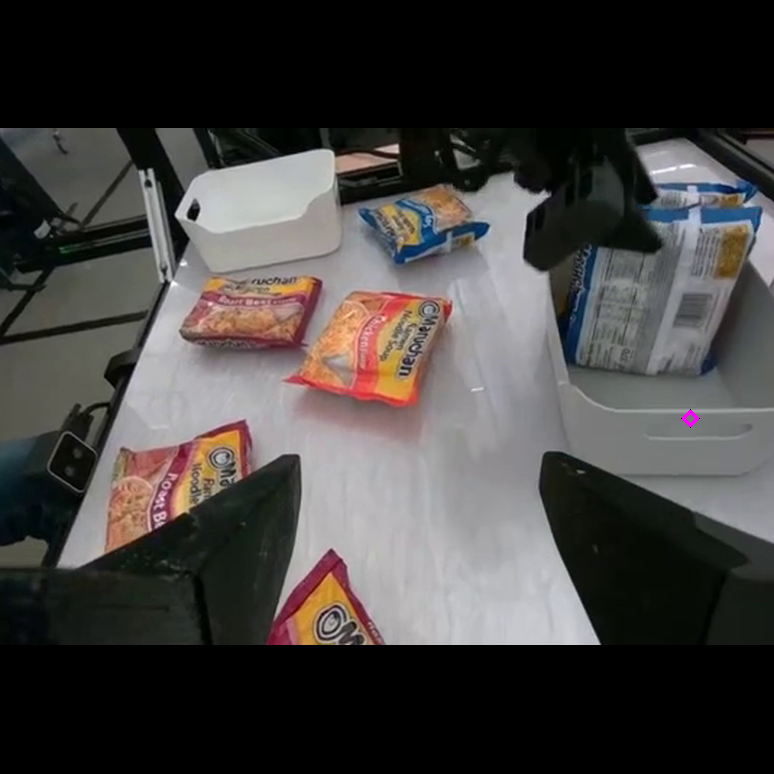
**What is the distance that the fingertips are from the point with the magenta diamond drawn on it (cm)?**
22.6

